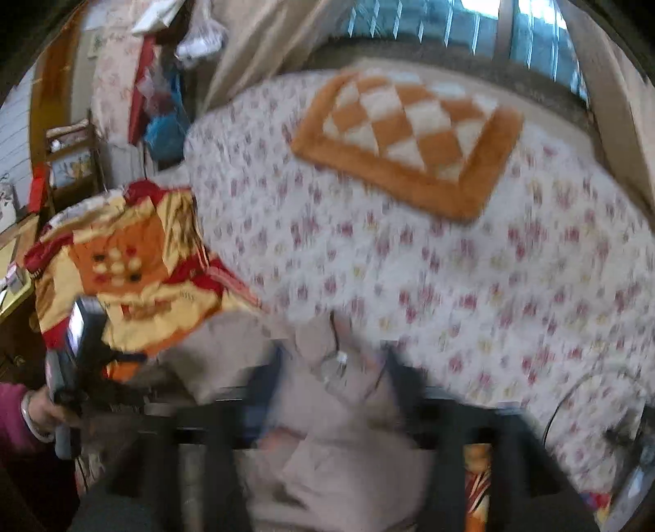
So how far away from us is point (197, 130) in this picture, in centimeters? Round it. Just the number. 66
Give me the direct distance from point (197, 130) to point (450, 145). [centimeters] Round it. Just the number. 79
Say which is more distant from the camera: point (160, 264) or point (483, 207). point (160, 264)
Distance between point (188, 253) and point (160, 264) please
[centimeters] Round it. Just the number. 8
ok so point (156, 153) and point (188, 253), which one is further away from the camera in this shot point (156, 153)
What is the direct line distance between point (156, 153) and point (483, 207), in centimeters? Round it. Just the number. 115
